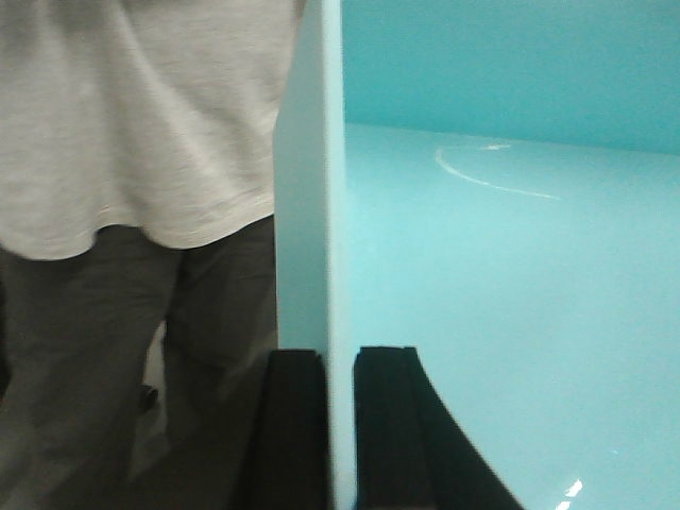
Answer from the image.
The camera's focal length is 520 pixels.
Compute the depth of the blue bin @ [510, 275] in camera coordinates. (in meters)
0.228 meters
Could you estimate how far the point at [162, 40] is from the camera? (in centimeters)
43.4 centimeters
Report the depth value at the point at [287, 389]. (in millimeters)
95 millimeters
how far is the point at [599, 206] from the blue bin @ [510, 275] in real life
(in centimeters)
5.8 centimeters
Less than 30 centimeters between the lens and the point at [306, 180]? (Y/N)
Y
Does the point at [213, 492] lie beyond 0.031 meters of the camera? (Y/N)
Y
